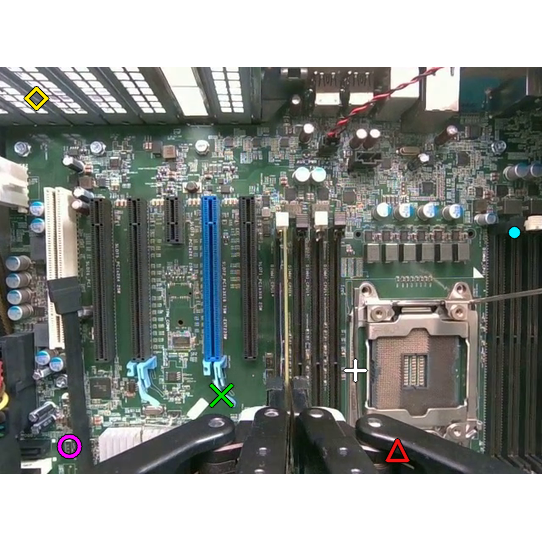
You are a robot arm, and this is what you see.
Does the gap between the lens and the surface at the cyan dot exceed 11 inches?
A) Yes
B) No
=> B) No
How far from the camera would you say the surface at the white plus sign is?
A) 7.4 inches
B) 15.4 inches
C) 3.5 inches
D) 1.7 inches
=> A) 7.4 inches
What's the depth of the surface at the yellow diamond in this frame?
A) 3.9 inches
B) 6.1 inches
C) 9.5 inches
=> B) 6.1 inches
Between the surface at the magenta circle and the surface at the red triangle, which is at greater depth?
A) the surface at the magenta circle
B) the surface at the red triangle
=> A) the surface at the magenta circle
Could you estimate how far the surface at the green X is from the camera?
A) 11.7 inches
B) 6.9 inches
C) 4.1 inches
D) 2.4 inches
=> B) 6.9 inches
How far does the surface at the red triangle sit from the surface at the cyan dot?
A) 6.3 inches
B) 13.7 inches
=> A) 6.3 inches
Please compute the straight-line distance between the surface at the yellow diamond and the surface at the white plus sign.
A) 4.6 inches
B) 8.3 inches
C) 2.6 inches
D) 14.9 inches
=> B) 8.3 inches
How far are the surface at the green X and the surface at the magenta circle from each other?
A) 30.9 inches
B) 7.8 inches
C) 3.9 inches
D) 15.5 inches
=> C) 3.9 inches
